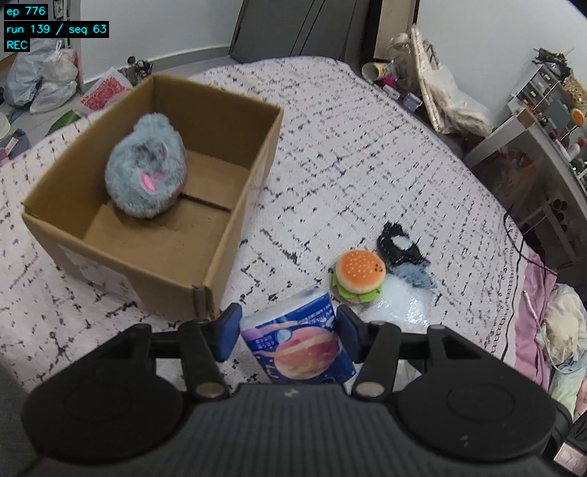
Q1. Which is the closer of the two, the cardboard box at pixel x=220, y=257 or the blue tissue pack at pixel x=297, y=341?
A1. The blue tissue pack

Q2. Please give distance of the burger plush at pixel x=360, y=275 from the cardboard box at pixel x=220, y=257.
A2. 0.143 metres

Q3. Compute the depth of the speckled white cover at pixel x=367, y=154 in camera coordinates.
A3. 0.412 metres

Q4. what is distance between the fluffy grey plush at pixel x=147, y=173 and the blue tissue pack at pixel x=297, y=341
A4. 0.189 metres

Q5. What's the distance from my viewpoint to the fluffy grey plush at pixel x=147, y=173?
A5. 0.212 metres

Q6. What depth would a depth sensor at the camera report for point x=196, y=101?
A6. 0.250 metres

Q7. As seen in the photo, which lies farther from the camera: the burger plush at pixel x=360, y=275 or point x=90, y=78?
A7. Point x=90, y=78

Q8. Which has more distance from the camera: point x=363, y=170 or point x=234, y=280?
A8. Point x=363, y=170

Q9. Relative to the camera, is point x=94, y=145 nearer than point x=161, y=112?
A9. Yep

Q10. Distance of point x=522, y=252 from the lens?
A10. 0.466 metres

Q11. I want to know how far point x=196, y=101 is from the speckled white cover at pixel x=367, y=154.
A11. 0.277 metres

